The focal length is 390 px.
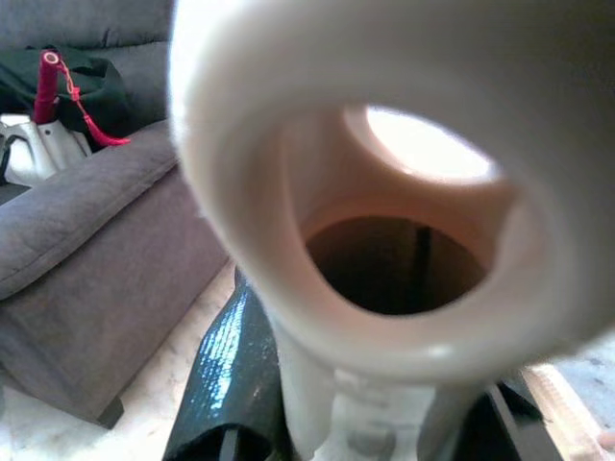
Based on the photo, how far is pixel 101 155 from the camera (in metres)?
0.802

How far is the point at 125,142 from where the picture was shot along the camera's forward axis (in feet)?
2.774

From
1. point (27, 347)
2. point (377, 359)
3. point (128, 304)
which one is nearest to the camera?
point (377, 359)

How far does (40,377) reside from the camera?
718 mm

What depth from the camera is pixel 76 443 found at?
2.806 feet

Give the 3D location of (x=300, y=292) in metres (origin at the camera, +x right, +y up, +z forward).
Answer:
(-0.001, -0.008, 0.049)

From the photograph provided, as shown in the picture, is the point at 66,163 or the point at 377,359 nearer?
the point at 377,359

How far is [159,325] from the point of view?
3.056ft

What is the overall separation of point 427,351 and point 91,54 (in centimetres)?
110.2

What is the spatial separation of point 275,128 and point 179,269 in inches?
38.22

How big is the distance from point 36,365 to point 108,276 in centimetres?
18.7

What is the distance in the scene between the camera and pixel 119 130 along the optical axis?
2.875ft

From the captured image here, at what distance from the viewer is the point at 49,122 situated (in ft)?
2.746

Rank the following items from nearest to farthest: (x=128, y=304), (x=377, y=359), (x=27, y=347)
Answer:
(x=377, y=359)
(x=27, y=347)
(x=128, y=304)

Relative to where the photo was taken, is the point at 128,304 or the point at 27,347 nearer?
the point at 27,347

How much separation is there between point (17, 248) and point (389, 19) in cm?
71.1

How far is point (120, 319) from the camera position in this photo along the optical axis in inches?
31.12

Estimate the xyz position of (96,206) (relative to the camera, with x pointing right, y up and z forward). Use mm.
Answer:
(-381, 42, 696)

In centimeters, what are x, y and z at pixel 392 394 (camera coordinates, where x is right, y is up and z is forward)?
(1.0, -2.0, 4.7)

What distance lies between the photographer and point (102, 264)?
724 mm

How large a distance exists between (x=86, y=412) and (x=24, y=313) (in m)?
0.298

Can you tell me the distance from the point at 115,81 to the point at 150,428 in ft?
2.536
